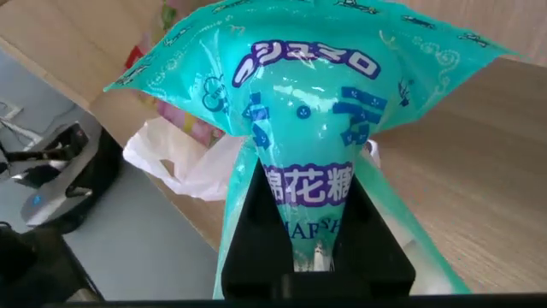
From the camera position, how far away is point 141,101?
0.721m

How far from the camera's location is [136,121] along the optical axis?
0.673m

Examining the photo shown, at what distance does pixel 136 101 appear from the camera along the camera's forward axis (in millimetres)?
730
